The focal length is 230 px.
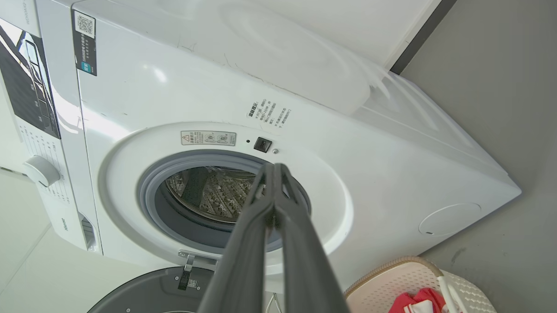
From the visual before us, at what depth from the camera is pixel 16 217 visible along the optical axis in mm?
854

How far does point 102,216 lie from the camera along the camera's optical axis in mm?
440

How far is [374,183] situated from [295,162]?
0.434ft

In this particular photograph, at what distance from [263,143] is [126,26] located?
0.21 m

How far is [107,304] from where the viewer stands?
0.46 metres

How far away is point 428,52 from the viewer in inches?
29.98

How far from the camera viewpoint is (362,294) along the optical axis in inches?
21.11

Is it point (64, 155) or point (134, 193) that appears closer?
point (64, 155)

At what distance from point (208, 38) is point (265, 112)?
120 millimetres

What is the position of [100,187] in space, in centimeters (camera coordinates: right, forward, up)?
(-31.8, 38.9, -5.5)

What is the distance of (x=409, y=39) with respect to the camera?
0.78m

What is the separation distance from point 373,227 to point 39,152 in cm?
60.7

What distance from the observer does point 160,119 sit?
290 mm

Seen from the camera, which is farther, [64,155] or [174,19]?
[64,155]

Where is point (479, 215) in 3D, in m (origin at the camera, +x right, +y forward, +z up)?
(0.388, 0.436, -0.114)

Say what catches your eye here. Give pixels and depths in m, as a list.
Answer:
- control panel (27, 86): 0.269 m

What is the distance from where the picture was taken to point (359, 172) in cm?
35.3

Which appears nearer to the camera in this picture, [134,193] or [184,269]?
[134,193]
